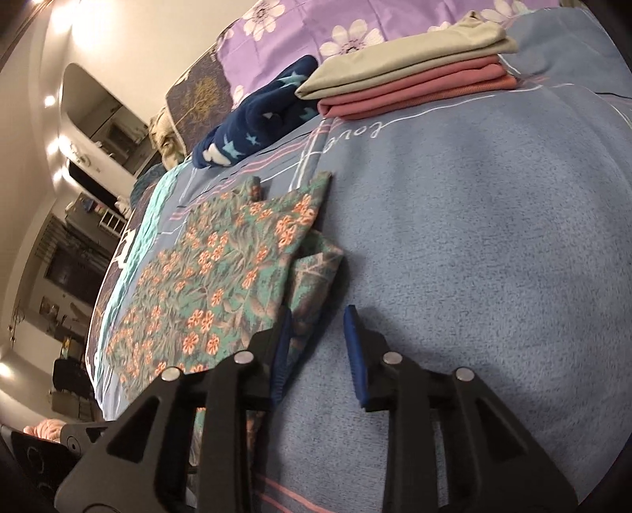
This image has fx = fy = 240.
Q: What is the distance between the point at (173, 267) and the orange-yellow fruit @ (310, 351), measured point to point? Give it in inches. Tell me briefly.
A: I don't see the orange-yellow fruit anywhere in the frame.
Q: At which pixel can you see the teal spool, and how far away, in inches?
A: I can't see the teal spool here.
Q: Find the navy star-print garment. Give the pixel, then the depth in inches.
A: (253, 130), 13.4 inches
